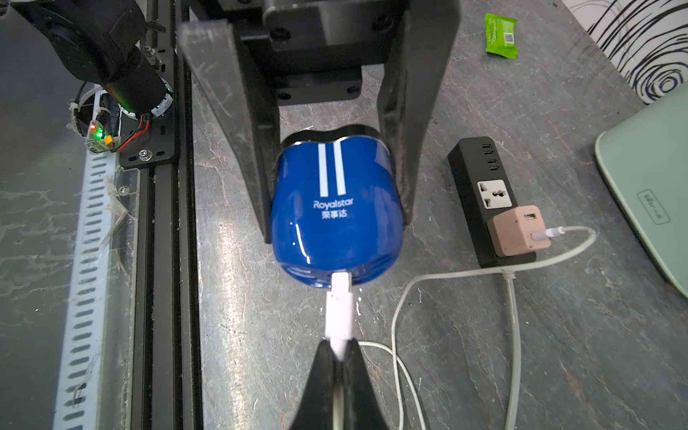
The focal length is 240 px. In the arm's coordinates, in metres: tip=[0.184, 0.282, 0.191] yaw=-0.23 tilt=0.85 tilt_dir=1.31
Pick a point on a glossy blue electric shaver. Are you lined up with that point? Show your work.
Glossy blue electric shaver: at (335, 208)
Where the gripper would land, going straight down: (333, 331)
Error right in the picture ~ -0.003 m
Error up in the picture ~ 0.047 m
Picture right, in the arm's axes = (cos(yaw), sin(yaw)) = (cos(-0.23), sin(-0.23)) = (0.974, -0.228)
Picture up, in the arm's axes = (-sin(yaw), cos(yaw)) = (0.228, 0.974)
Move = error right * picture right + error up * picture up = -0.003 * (0.974, -0.228) + 0.047 * (0.228, 0.974) = (0.008, 0.046) m
Target = tip + move = (0.184, 0.282) + (0.008, 0.046) = (0.192, 0.328) m
Length of the move = sqrt(0.008**2 + 0.046**2) = 0.047 m
Lined up (within 0.02 m)? 0.047 >= 0.02, so no
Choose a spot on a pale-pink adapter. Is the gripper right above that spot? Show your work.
Pale-pink adapter: at (516, 230)
Where the gripper would land, going straight down: (333, 331)
Error right in the picture ~ 0.178 m
Error up in the picture ~ 0.088 m
Picture right, in the arm's axes = (cos(yaw), sin(yaw)) = (cos(-0.23), sin(-0.23)) = (0.974, -0.228)
Picture up, in the arm's axes = (-sin(yaw), cos(yaw)) = (0.228, 0.974)
Move = error right * picture right + error up * picture up = 0.178 * (0.974, -0.228) + 0.088 * (0.228, 0.974) = (0.193, 0.045) m
Target = tip + move = (0.184, 0.282) + (0.193, 0.045) = (0.377, 0.327) m
Length of the move = sqrt(0.193**2 + 0.045**2) = 0.198 m
Lined up (within 0.02 m)? 0.198 >= 0.02, so no
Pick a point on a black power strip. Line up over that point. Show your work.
Black power strip: at (481, 194)
Where the gripper would land, going straight down: (333, 331)
Error right in the picture ~ 0.176 m
Error up in the picture ~ 0.143 m
Picture right, in the arm's axes = (cos(yaw), sin(yaw)) = (cos(-0.23), sin(-0.23)) = (0.974, -0.228)
Picture up, in the arm's axes = (-sin(yaw), cos(yaw)) = (0.228, 0.974)
Move = error right * picture right + error up * picture up = 0.176 * (0.974, -0.228) + 0.143 * (0.228, 0.974) = (0.204, 0.099) m
Target = tip + move = (0.184, 0.282) + (0.204, 0.099) = (0.388, 0.381) m
Length of the move = sqrt(0.204**2 + 0.099**2) = 0.227 m
Lined up before moving (within 0.02 m)? 0.227 >= 0.02, so no
